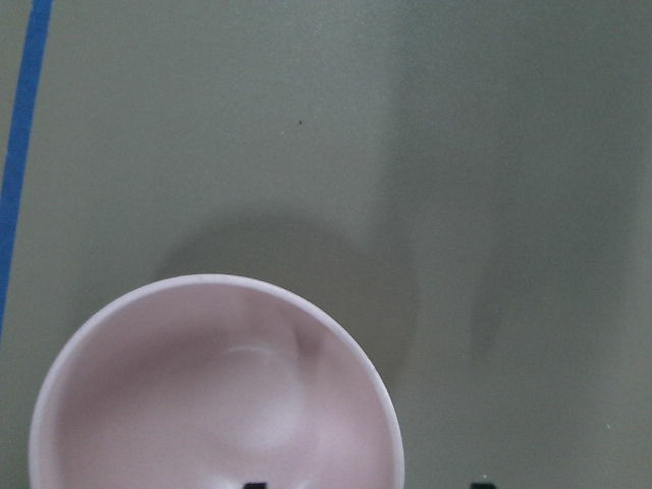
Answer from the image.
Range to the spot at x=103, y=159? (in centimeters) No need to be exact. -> ~21 cm.
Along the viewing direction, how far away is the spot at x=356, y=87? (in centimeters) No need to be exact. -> ~20 cm.
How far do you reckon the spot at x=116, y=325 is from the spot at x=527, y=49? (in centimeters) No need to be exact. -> ~19 cm.
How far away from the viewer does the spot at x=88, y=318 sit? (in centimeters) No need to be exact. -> ~21 cm.
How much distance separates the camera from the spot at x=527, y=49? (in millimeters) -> ~198 mm.
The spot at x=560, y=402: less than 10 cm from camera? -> Nope.
